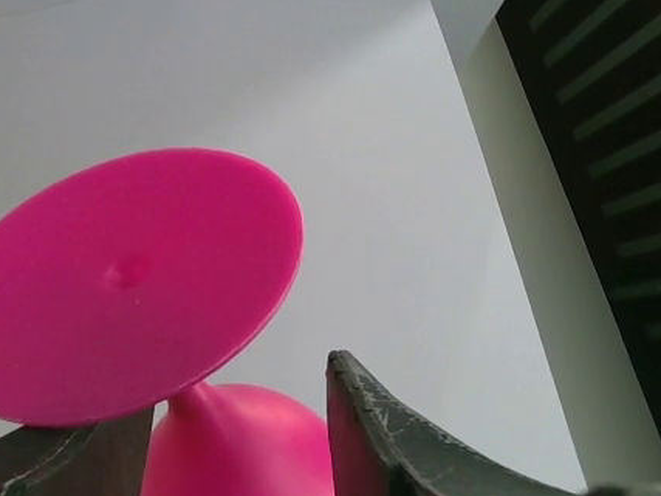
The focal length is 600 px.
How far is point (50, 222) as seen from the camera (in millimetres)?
130

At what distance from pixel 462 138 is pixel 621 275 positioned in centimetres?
175.0

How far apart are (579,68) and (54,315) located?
2.376 metres

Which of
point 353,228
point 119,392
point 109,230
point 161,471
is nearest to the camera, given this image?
point 119,392

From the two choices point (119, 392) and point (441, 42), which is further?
point (441, 42)

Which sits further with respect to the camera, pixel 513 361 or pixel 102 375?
pixel 513 361

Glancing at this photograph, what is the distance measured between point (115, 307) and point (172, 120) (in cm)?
64.8

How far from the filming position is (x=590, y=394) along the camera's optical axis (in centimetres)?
224.4

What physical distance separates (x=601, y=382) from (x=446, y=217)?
5.872ft

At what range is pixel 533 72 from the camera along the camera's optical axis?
7.935 ft

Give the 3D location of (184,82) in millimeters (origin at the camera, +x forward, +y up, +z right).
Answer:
(731, 202, -179)

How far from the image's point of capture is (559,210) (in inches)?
93.47

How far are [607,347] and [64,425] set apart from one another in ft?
8.116

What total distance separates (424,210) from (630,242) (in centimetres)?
170.8

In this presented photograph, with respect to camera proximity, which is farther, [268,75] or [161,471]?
[268,75]

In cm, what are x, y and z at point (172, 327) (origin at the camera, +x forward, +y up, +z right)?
(10.5, -1.4, -2.8)

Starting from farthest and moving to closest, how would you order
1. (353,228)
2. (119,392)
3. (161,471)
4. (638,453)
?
(638,453), (353,228), (161,471), (119,392)

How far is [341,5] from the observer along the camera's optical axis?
31.36 inches

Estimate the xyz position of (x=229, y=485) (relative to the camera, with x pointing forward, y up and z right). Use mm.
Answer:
(149, -60, -26)

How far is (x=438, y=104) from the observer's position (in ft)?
2.623

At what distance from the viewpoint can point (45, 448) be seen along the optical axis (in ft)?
0.270

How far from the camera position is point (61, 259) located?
0.120m

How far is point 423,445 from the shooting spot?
89 mm
